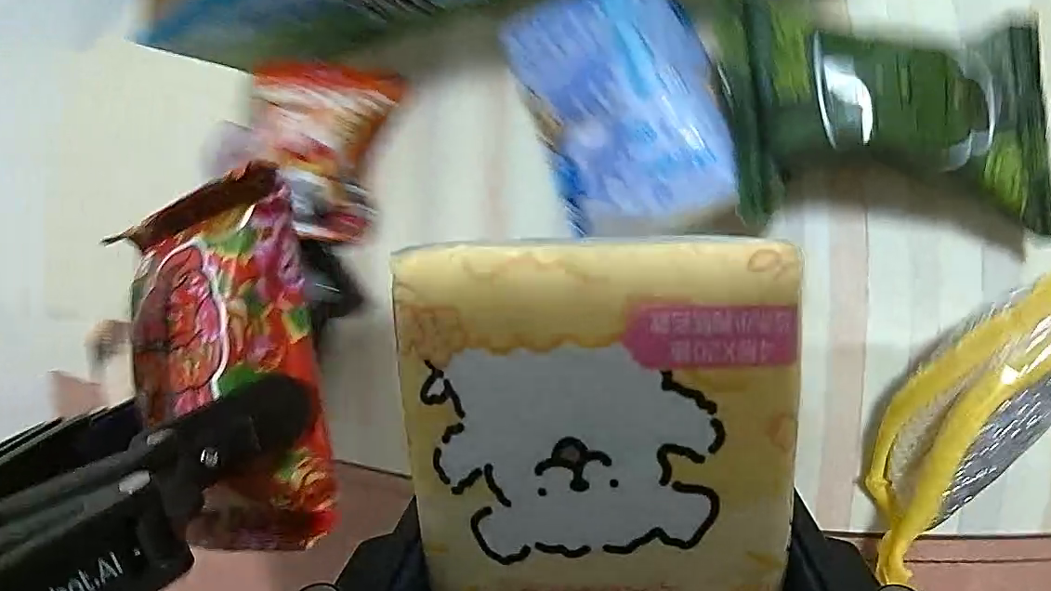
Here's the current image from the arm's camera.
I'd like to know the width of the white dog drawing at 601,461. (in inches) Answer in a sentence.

The breadth of the white dog drawing at 601,461 is about 1.8 inches.

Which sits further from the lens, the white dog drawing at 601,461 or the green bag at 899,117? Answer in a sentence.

Comparing the green bag at 899,117 with the white dog drawing at 601,461, the object at greater depth is the green bag.

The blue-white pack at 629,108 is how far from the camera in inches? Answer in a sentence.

As far as I can tell, the blue-white pack at 629,108 is 6.4 inches from the camera.

